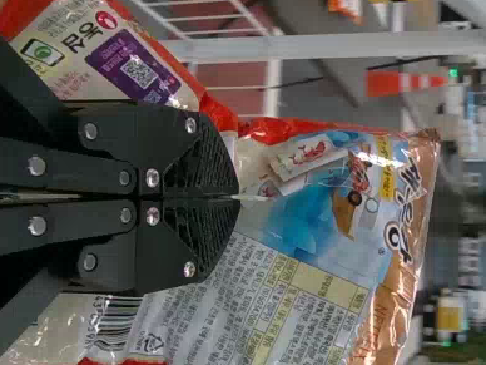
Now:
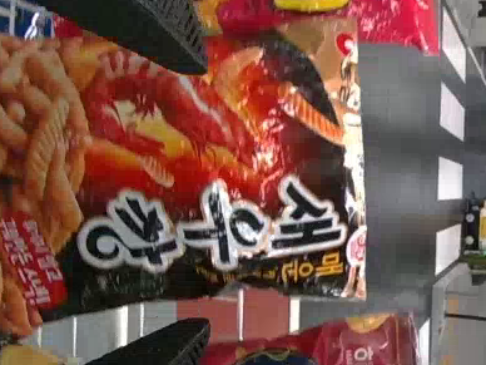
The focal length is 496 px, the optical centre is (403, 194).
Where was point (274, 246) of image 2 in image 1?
out of view
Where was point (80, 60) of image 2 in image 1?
out of view
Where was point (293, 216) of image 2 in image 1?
out of view
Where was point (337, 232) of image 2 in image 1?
out of view
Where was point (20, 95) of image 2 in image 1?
out of view
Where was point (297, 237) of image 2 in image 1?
out of view
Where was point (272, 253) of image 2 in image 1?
out of view
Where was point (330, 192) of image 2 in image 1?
out of view
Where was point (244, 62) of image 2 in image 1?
out of view
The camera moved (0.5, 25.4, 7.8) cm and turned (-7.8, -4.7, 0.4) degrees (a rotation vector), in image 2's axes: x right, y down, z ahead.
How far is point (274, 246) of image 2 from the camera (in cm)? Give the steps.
In image 1: out of view, so can't triangulate
Depth by eye ≈ 27.0 cm
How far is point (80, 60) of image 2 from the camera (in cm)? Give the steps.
In image 1: out of view, so can't triangulate
Depth by eye ≈ 24.7 cm
